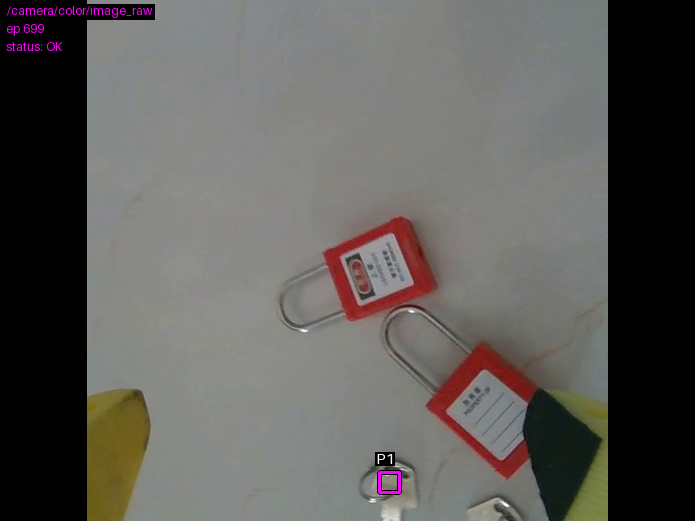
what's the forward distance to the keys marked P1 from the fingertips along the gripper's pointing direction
Moving straight along its axis, the tool tip reaches the level of the keys marked P1 after 3.1 inches.

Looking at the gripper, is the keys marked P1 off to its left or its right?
The keys marked P1 is positioned to the gripper's right.

